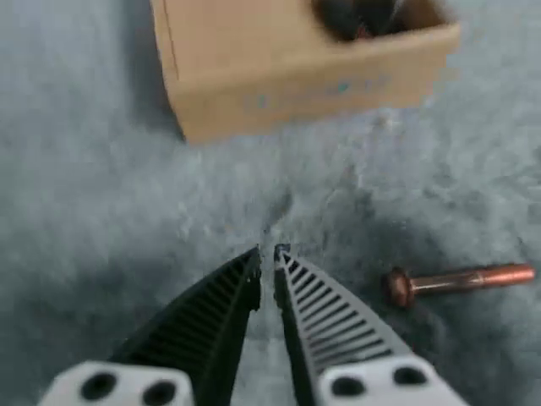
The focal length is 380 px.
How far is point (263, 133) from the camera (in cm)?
22.1
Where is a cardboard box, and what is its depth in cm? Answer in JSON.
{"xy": [296, 76], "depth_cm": 18.5}
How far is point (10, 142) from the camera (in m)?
0.232
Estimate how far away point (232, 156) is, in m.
0.228
